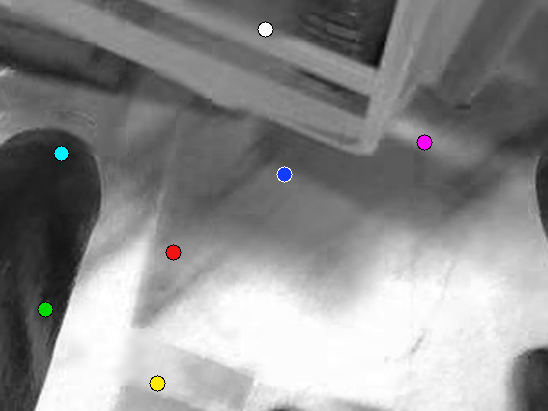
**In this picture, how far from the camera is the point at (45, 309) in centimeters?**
About 8.4 centimeters.

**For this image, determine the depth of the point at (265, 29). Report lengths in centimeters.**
That's 40.3 centimeters.

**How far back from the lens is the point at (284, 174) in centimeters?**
Close to 78.0 centimeters.

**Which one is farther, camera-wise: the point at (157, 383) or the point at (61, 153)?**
I'd go with the point at (157, 383).

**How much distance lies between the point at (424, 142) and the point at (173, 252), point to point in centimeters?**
Around 29.1 centimeters, point to point.

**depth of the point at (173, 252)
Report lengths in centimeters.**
Estimated at 76.8 centimeters.

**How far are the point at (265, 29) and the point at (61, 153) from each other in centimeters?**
Approximately 32.7 centimeters.

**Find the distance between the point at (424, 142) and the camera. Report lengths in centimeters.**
About 78.3 centimeters.

